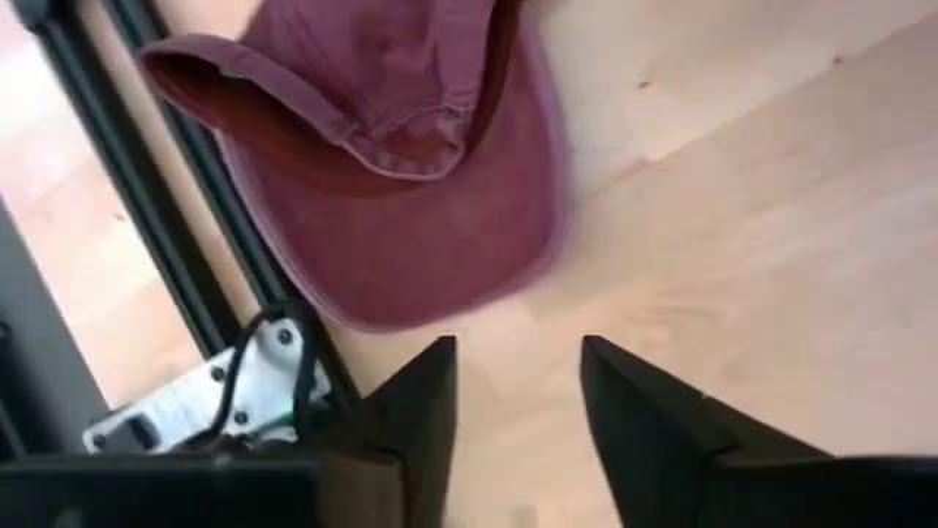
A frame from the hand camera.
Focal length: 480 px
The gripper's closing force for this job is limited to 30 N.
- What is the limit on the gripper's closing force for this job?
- 30 N
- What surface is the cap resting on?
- The cap is resting on a light wooden surface.
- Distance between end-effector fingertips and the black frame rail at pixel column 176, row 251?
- 26.1 cm
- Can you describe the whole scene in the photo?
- A maroon cap lies on a light wooden surface, beside long black rails on the left. A pale metal piece with a black cable is near the lower left. Two dark gripper fingers reach in from the bottom edge.
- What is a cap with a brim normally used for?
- It is worn on the head, often to shade the face and eyes from the sun.
